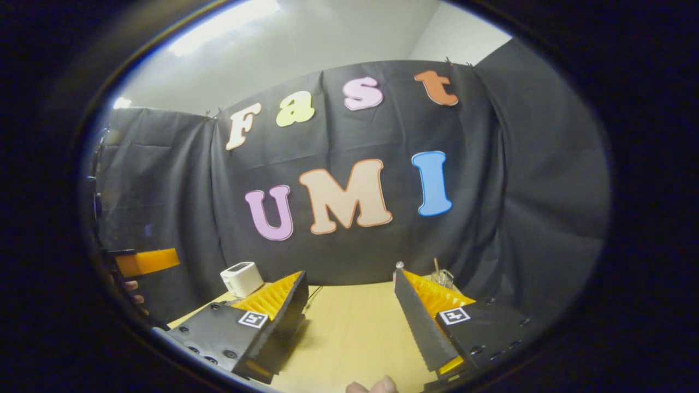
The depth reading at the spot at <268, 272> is 81.7 centimetres.
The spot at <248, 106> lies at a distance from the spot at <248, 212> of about 76.0 centimetres.
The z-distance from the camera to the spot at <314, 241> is 77.8 centimetres.
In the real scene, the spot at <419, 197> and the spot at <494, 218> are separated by 44.2 centimetres, point to point.
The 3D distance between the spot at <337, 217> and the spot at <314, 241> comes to 17.1 centimetres.
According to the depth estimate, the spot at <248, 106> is 82.0 centimetres from the camera.
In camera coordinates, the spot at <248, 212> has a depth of 81.5 centimetres.
